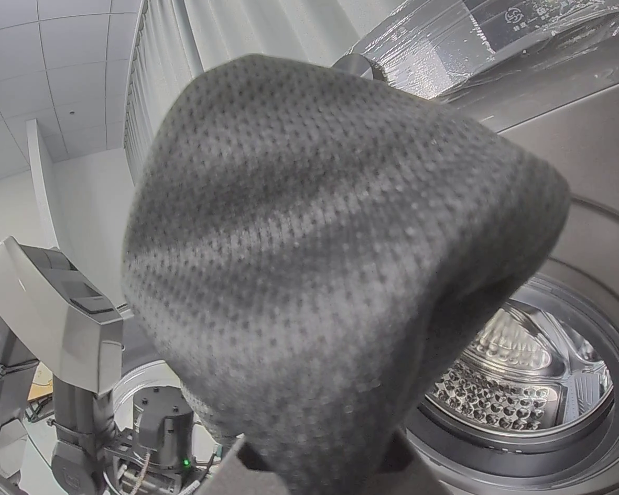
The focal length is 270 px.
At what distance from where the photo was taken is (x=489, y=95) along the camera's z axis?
138 millimetres

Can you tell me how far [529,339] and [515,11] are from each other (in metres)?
0.564

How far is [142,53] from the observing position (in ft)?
6.263

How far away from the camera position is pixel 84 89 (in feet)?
6.973

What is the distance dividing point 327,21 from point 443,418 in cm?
99.0

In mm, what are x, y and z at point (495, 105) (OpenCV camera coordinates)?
(119, -89, 138)

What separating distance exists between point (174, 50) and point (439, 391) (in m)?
2.021

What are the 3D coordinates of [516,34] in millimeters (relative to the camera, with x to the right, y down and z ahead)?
(123, -123, 106)

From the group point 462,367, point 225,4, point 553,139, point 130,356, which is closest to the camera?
point 553,139

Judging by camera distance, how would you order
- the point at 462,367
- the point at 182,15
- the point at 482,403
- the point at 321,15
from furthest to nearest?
the point at 182,15, the point at 321,15, the point at 462,367, the point at 482,403

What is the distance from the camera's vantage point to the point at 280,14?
0.762 m

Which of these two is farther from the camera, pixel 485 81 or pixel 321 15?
pixel 321 15

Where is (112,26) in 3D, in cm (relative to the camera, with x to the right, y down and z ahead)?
(-175.2, -188.6, 160.2)

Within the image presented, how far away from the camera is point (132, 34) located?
1807mm

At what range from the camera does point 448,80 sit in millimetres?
149

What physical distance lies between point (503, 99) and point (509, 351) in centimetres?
52.6

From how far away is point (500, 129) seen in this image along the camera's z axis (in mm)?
143

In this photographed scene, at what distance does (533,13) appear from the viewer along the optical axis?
0.307 ft

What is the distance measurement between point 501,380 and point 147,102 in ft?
9.561

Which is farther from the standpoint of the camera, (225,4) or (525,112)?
(225,4)

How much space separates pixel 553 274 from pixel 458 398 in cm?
33.8

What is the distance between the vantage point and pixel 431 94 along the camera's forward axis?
161mm

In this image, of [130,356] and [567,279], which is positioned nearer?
[567,279]
